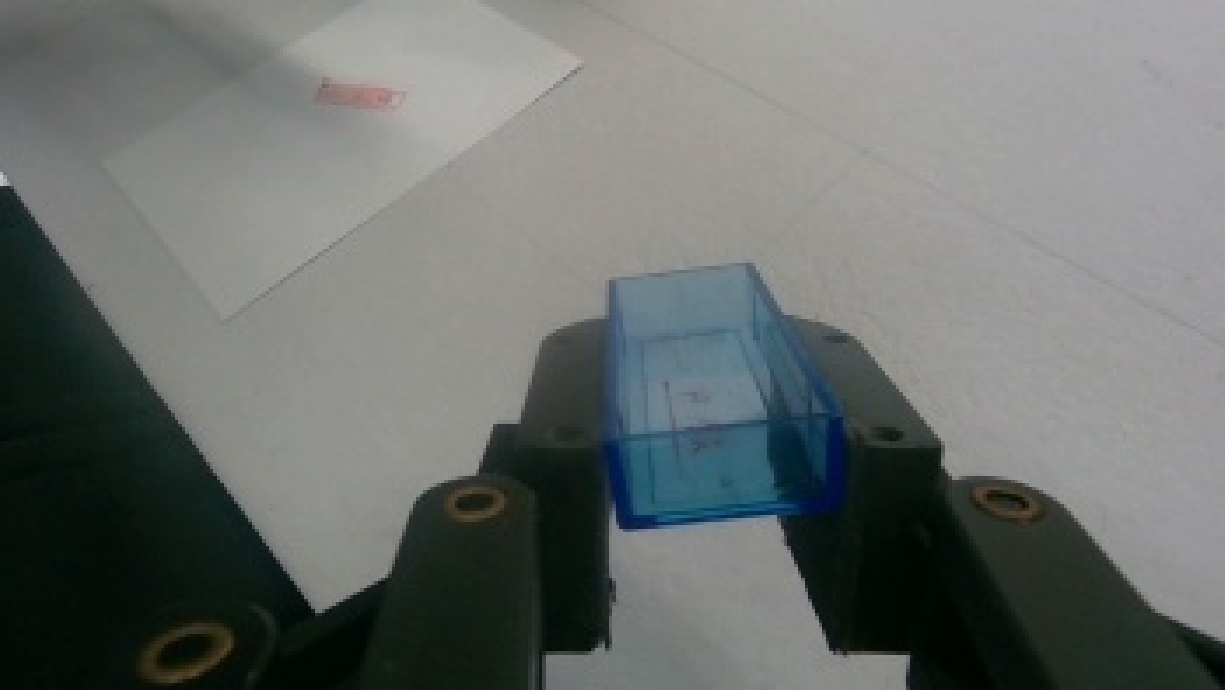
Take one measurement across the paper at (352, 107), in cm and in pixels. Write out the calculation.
Actual span ≈ 14.4 cm
Endpoints: (166, 239), (489, 11)
Span in the image = sqrt((489 - 166)^2 + (239 - 11)^2) = 395 px
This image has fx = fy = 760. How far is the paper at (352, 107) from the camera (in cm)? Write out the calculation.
Depth = focal length * actual span / span in the image = 760 * 14.4 / 395 = 27.7 cm
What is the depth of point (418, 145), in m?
0.261
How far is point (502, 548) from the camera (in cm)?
6.5
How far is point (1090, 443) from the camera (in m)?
0.179
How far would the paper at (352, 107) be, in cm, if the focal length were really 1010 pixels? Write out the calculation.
Depth = focal length * actual span / span in the image = 1010 * 14.4 / 395 = 36.8 cm
